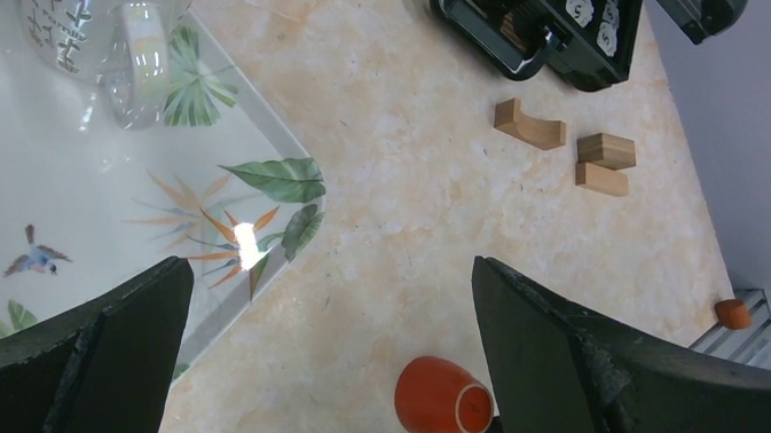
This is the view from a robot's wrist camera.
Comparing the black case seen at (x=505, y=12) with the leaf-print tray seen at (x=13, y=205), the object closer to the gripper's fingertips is the leaf-print tray.
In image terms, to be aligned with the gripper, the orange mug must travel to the left.
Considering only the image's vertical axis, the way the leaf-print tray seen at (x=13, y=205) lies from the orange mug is up.
